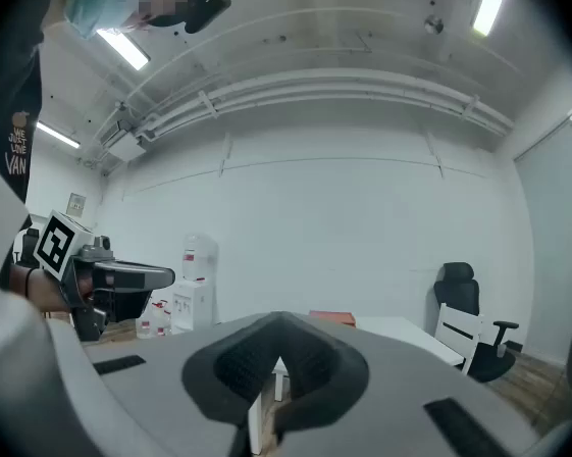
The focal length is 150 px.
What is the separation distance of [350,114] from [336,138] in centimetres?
44.8

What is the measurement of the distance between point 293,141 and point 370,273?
5.124 feet

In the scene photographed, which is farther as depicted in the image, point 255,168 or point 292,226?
point 255,168

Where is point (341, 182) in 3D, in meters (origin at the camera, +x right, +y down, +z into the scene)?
(0.520, -0.442, 1.387)

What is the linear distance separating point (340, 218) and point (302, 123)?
1.243m

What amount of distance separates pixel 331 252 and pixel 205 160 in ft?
6.336

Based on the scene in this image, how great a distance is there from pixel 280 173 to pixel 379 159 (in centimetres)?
102.4

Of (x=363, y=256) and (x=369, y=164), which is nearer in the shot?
(x=363, y=256)

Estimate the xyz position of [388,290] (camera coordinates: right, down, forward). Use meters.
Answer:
(0.867, 0.513, 1.099)

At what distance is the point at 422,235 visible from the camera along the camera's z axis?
1123 mm

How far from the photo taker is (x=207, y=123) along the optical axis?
2067mm

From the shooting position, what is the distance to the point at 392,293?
1.086 m

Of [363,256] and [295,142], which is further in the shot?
[295,142]

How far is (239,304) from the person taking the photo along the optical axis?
1.339 m

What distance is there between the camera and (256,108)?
1.897 m

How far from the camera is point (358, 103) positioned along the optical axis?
1.570 metres

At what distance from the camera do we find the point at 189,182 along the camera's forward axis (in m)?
1.827

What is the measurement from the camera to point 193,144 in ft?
6.609

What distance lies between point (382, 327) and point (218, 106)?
2.477 metres

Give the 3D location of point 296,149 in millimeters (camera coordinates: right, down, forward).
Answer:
(110, -859, 1575)

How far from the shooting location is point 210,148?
188.4 centimetres
